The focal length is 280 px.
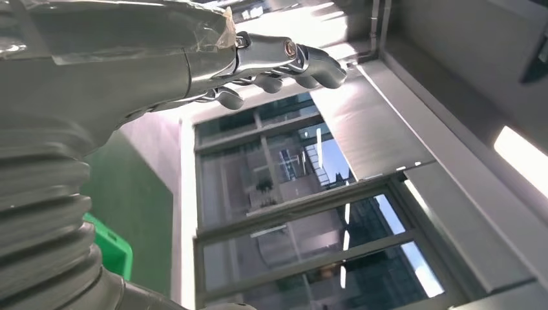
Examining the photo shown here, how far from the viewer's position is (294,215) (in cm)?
235.1
